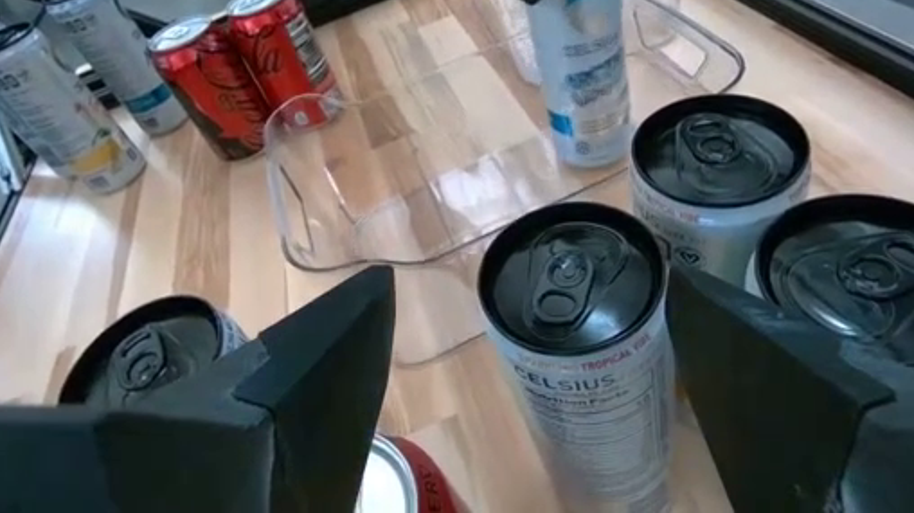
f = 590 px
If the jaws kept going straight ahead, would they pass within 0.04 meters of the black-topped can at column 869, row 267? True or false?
False.
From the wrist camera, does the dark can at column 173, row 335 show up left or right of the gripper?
Left.
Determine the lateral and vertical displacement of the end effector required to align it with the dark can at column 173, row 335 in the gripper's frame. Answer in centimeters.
Left: 11.1 centimeters, down: 5.6 centimeters.
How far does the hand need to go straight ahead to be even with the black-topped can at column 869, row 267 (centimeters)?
3.7 centimeters.
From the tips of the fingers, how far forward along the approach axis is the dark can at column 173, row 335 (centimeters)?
6.8 centimeters.
